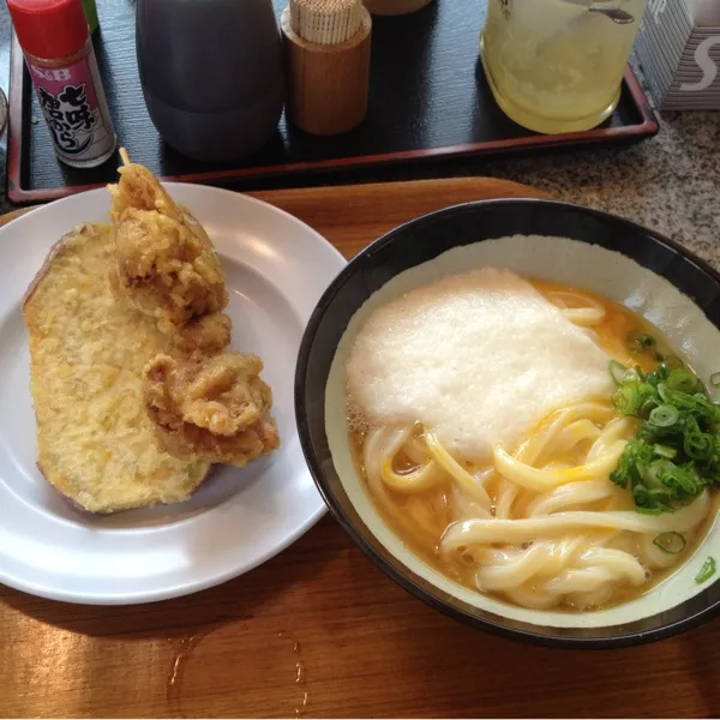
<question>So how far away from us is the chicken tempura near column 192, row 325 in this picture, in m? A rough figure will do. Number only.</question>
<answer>0.49</answer>
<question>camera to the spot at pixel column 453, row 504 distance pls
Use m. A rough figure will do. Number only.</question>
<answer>0.43</answer>
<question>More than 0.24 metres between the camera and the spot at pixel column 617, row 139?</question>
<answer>yep</answer>
